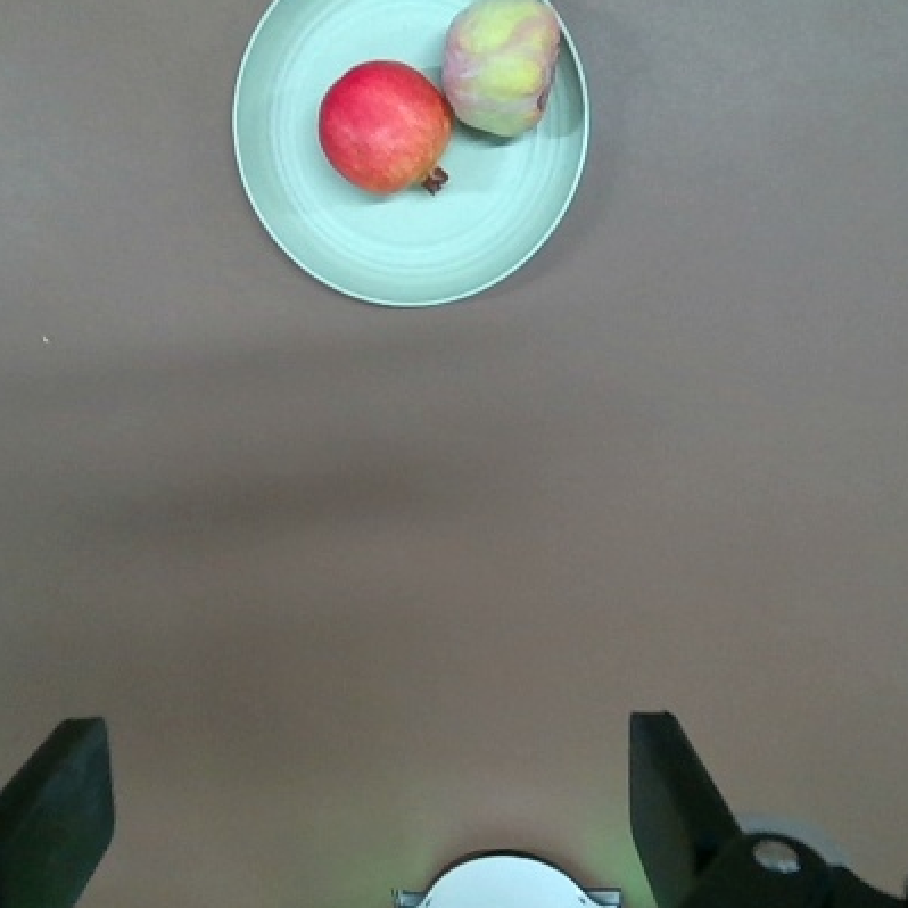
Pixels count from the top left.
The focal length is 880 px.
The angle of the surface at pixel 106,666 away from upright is 90 deg.
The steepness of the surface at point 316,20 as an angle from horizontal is 22 deg.
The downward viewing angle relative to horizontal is 72 deg.
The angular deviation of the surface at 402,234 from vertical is 85 deg.
